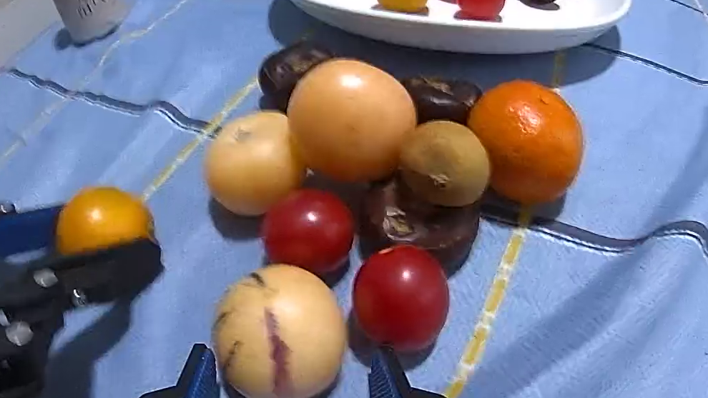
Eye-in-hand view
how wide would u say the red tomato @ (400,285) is 27mm
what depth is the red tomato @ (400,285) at 116mm
